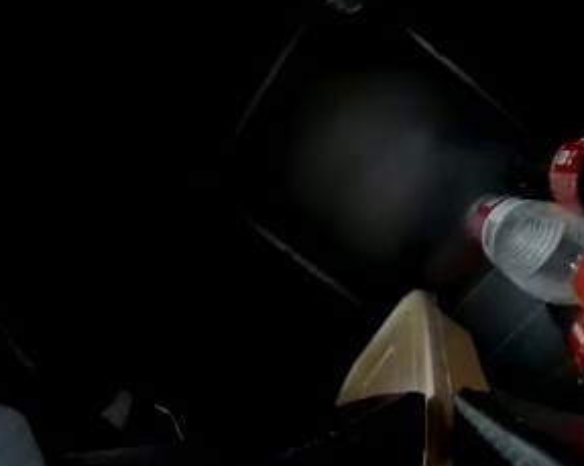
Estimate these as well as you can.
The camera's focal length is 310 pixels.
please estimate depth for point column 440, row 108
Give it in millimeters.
Depth: 303 mm.
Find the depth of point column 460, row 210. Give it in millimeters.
Estimated at 320 mm.
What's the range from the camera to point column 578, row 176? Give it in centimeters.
Depth: 13.5 cm.
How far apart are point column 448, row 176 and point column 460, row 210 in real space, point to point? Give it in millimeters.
I'd say 44 mm.
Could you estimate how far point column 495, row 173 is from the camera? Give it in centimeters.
Estimated at 29.0 cm.
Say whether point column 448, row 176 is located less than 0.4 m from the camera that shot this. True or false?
true
